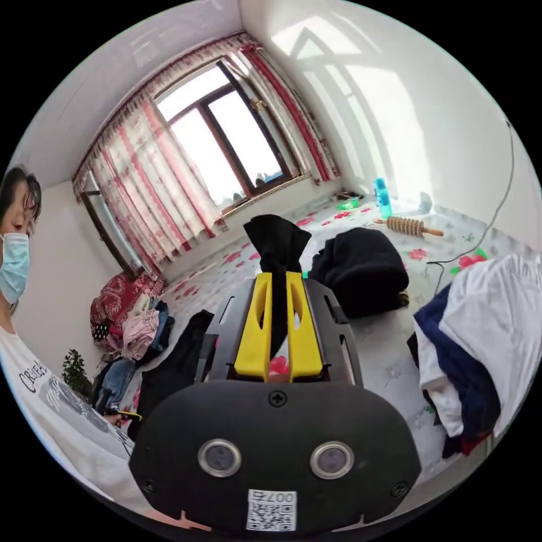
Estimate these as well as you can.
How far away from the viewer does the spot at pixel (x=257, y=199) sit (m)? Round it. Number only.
1.6

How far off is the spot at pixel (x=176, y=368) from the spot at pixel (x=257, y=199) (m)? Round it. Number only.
1.6

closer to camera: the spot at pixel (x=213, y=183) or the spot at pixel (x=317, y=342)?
spot at pixel (x=317, y=342)

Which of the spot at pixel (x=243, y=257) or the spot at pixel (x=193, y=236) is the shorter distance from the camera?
spot at pixel (x=243, y=257)

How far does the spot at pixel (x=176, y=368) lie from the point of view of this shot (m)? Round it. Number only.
0.6

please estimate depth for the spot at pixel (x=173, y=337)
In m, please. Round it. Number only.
0.8

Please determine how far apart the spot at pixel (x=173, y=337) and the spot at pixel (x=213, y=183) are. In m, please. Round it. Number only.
1.7

